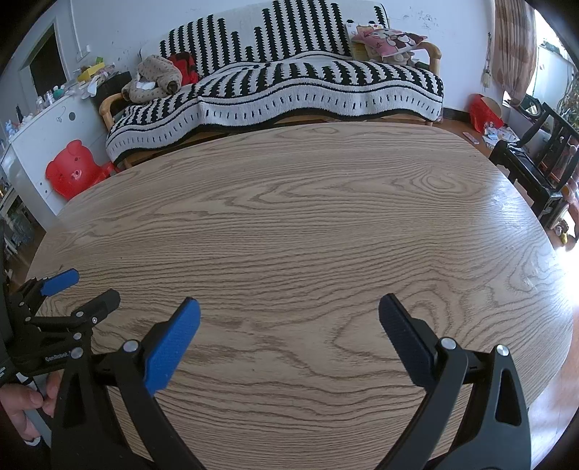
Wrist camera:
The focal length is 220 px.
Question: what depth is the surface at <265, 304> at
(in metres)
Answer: 0.19 m.

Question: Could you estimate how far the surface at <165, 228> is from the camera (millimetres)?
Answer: Roughly 272 mm from the viewpoint.

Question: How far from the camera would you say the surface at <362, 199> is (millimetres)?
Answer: I'd estimate 259 mm.

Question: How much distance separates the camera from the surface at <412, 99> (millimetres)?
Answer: Close to 702 mm.

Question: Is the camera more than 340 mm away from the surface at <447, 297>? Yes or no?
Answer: No

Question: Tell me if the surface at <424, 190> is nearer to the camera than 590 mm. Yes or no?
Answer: Yes

